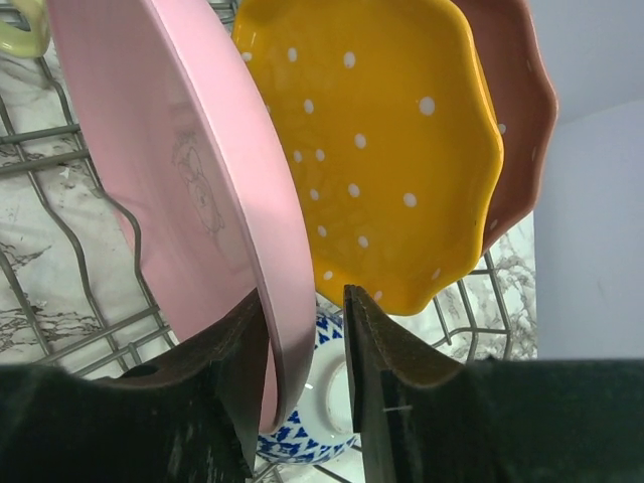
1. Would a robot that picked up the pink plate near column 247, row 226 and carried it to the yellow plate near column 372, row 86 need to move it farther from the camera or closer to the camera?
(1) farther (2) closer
1
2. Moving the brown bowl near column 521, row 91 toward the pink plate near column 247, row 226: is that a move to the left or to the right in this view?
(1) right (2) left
2
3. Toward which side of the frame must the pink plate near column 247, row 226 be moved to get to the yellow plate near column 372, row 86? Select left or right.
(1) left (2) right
2
